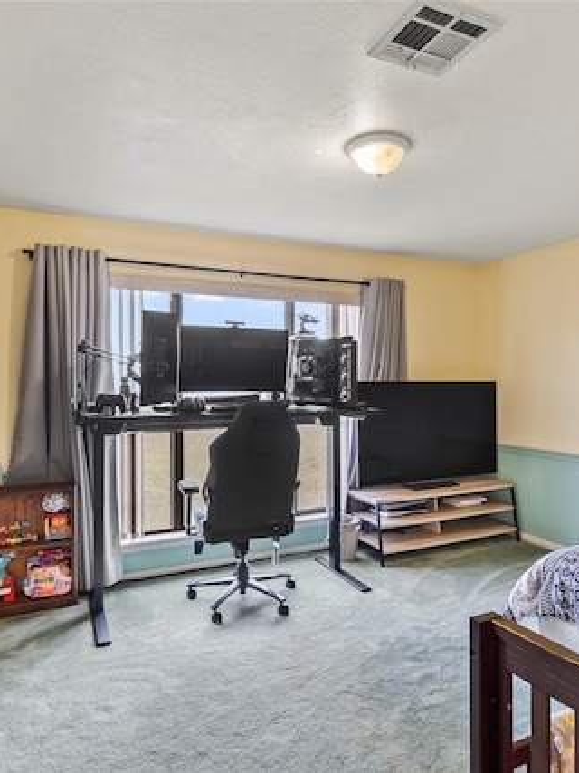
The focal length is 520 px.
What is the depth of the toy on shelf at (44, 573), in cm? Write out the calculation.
Edges: (47, 549), (47, 598)
True size ≈ 28.8 cm
Size in pixels = 598 − 549 = 49 px
Distance from the camera = focal length × true size ÷ size in pixels = 520 × 28.8 ÷ 49 = 305.6 cm
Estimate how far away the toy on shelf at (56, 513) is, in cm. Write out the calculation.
Edges: (56, 492), (60, 540)
True size ≈ 28.5 cm
Size in pixels = √((60 − 56)² + (540 − 492)²) = 48 px
Distance from the camera = focal length × true size ÷ size in pixels = 520 × 28.5 ÷ 48 = 308.8 cm
